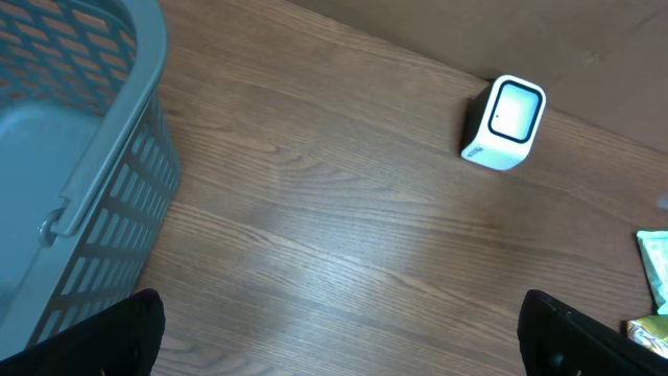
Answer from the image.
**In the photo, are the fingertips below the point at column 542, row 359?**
No.

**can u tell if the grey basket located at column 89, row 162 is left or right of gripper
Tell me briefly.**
Going by the photo, left.

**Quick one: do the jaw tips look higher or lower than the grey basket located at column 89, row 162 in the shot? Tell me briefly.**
The jaw tips are lower in the shot.

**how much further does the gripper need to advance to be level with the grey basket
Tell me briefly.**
Something like 11.0 cm.

